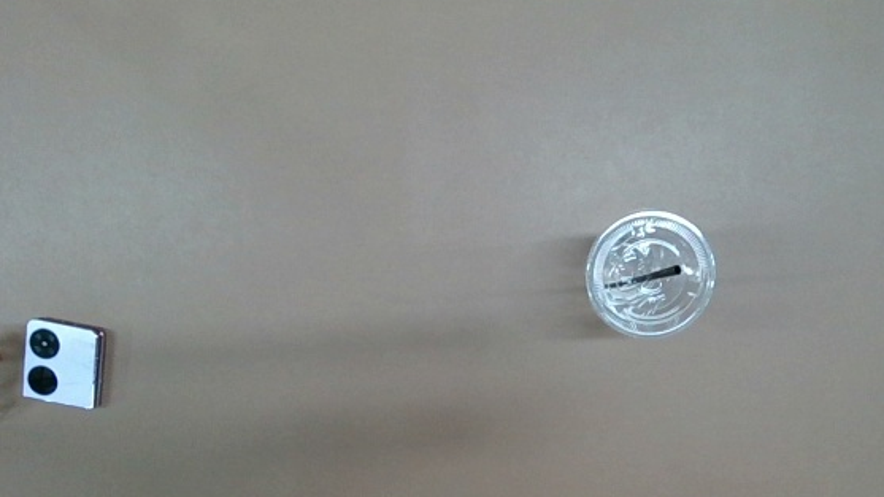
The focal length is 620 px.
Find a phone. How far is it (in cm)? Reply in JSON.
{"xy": [65, 364], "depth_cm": 62.7}
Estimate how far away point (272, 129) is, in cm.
59.9
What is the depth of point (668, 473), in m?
0.63
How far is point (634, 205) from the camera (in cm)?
59.4
